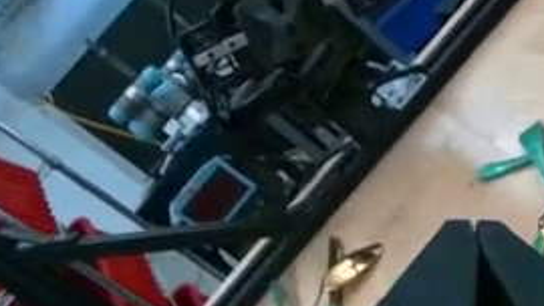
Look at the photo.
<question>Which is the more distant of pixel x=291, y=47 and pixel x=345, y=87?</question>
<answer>Pixel x=345, y=87</answer>
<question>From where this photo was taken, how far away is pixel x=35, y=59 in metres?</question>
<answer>4.311m</answer>
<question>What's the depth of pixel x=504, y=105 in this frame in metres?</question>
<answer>0.547m</answer>
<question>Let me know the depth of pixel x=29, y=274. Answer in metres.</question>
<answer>0.772m</answer>
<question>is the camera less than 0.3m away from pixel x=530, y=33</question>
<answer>No</answer>
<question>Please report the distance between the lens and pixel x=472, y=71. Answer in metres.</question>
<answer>0.677m</answer>
